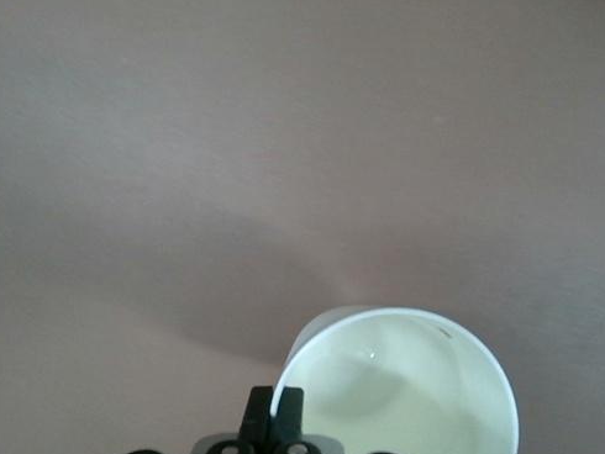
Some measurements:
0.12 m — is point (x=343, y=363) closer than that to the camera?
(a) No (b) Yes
a
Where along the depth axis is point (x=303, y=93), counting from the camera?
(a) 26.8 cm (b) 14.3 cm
a
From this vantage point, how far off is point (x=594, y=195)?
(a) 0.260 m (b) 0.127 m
a
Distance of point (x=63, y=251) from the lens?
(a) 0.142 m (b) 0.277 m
b
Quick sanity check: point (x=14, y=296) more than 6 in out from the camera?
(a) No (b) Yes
b
